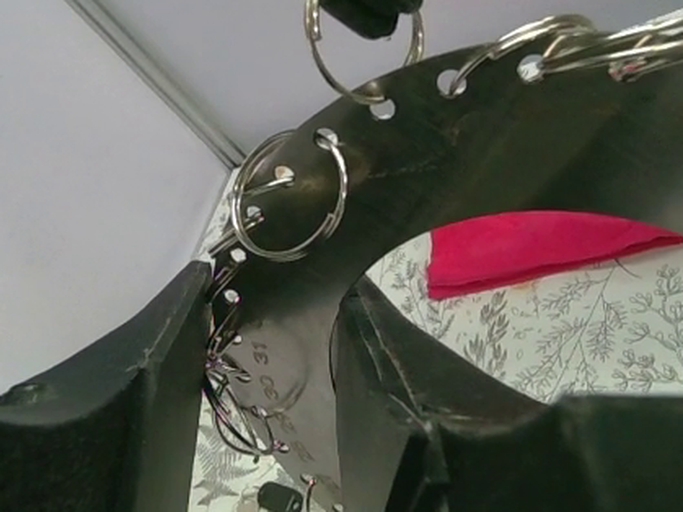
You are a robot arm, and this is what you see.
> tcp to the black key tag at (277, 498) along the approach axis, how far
0.064 m along the approach axis.
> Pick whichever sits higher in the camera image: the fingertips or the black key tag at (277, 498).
The fingertips are higher in the camera image.
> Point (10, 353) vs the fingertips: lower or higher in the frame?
In the frame, point (10, 353) appears lower than the fingertips.
